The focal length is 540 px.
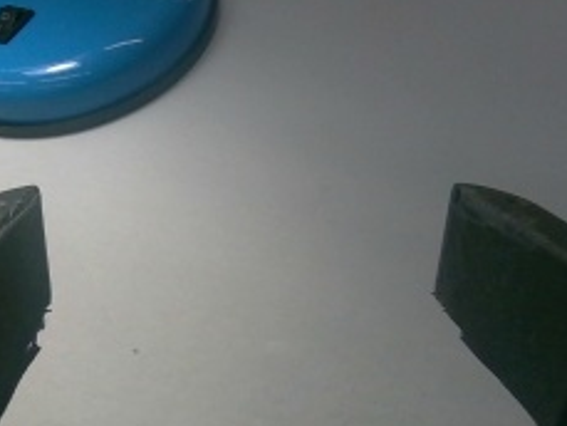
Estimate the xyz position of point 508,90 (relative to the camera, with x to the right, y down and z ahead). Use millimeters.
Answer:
(83, -46, 216)

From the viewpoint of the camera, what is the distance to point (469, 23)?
0.780 feet

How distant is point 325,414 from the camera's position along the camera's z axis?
15.0cm

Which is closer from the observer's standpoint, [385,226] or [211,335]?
[211,335]

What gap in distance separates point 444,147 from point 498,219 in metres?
0.118

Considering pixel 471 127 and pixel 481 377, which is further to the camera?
pixel 471 127

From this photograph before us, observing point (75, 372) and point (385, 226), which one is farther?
point (385, 226)

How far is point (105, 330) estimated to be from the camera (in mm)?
163

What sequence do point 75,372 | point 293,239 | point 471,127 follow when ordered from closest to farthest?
point 75,372
point 293,239
point 471,127

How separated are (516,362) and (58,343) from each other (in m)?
0.130

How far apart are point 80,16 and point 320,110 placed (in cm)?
10.5

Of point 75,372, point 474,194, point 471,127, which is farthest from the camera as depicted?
point 471,127

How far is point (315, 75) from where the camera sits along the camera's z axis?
0.730ft

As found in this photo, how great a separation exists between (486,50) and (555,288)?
0.173 metres

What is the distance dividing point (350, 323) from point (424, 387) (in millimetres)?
26

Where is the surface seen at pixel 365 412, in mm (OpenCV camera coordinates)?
(22, 54, 150)

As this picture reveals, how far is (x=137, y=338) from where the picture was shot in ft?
0.529

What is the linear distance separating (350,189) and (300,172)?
0.061 ft

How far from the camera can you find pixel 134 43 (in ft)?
0.676

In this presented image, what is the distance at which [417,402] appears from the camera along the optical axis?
0.498 feet

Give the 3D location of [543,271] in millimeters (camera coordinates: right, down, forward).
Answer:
(35, 8, 80)

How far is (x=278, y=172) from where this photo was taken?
196mm

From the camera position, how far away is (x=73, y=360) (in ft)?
0.515
